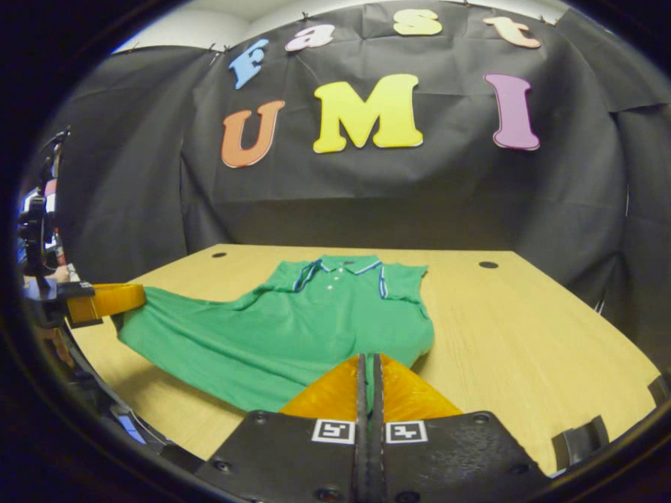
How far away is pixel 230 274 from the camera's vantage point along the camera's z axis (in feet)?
2.034

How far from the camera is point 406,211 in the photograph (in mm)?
687

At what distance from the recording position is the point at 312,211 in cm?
78.5

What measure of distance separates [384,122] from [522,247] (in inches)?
24.78

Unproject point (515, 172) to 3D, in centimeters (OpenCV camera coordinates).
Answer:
(50.8, -26.5, 51.5)

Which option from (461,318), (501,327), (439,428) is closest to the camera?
(439,428)

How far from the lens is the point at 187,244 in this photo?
3.337ft

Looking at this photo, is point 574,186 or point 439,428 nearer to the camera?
point 439,428

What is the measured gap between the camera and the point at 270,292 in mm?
490

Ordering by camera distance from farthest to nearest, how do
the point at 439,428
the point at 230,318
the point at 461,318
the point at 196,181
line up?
the point at 196,181 → the point at 230,318 → the point at 461,318 → the point at 439,428

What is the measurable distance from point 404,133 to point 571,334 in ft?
2.318

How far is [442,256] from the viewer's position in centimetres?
65.6

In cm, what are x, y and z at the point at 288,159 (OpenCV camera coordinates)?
(-17.5, -35.9, 77.0)

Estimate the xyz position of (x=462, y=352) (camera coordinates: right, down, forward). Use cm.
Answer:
(17.1, 16.2, 27.2)

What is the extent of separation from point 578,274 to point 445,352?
2.068ft

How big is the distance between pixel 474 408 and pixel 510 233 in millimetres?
647

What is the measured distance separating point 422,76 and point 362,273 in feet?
2.393

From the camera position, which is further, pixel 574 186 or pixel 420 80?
pixel 420 80

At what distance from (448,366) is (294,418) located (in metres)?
0.265

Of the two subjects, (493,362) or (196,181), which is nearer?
(493,362)

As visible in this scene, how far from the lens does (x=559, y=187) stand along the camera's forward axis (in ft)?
1.491

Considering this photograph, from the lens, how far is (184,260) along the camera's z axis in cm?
77.3

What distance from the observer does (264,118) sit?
2.551 ft
